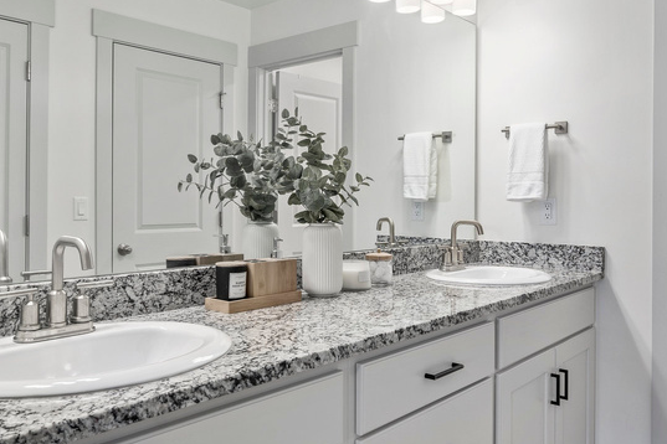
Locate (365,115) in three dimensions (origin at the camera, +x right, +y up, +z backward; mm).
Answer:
(116, 385, -2144)

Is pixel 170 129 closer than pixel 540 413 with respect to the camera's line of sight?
Yes

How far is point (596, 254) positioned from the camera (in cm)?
236

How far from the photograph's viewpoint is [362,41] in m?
2.10

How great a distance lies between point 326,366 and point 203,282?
0.54m

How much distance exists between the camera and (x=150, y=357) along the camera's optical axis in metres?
1.23

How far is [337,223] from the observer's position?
1751mm

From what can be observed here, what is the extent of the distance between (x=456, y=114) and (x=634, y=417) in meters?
1.38

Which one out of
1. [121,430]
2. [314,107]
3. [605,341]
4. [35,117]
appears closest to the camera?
[121,430]

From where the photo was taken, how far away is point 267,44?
5.63 feet

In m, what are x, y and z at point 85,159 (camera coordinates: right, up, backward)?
(-0.56, 0.14, -1.35)

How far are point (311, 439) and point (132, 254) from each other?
63 centimetres

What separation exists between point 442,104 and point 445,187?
1.15 ft

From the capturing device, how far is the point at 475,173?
2.68 m

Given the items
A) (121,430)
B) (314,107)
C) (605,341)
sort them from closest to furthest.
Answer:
(121,430) < (314,107) < (605,341)

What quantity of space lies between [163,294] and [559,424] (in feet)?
4.62

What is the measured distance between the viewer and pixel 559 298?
6.82 feet

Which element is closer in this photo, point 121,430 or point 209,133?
point 121,430

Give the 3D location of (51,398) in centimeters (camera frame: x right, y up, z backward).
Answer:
(-40, -25, -86)

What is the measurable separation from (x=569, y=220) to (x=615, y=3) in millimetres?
867

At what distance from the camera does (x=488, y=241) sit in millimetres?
2656

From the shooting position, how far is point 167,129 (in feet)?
4.92

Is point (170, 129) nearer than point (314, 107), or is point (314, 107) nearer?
point (170, 129)
